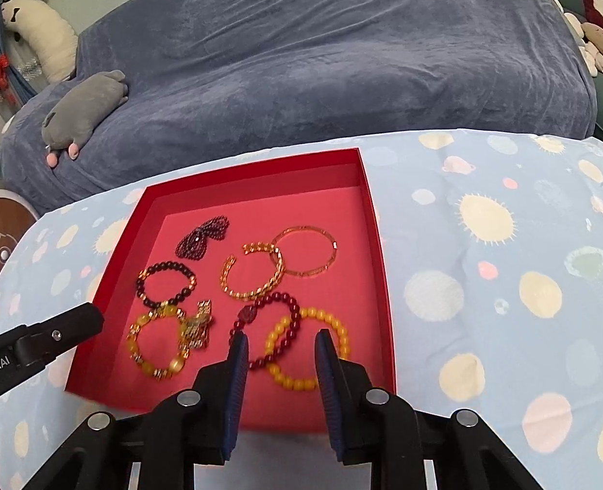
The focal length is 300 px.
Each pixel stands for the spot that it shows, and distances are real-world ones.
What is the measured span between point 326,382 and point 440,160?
0.31m

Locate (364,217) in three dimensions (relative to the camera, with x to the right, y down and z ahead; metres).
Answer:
(0.060, -0.026, 0.281)

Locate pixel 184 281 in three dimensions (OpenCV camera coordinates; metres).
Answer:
(-0.113, 0.035, 0.273)

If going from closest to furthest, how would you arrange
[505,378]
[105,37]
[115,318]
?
[505,378], [115,318], [105,37]

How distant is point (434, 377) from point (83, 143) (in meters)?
1.17

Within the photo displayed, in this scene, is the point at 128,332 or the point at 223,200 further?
the point at 223,200

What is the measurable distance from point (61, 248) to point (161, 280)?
0.867 ft

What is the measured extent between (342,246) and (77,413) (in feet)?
0.99

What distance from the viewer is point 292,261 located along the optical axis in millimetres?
264

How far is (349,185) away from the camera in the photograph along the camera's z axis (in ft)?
1.01

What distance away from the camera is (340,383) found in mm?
84

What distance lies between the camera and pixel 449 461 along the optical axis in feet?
0.18

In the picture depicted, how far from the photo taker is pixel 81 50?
1.00 m

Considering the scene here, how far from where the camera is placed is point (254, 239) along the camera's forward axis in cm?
29.0

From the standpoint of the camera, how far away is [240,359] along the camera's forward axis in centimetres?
10.0

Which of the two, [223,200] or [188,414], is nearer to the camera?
[188,414]

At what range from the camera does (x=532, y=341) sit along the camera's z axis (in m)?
0.17
